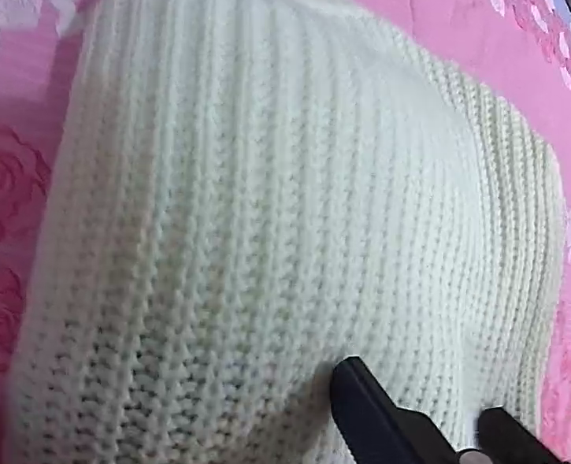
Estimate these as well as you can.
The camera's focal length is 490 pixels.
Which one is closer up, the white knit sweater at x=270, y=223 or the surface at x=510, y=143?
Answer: the white knit sweater at x=270, y=223
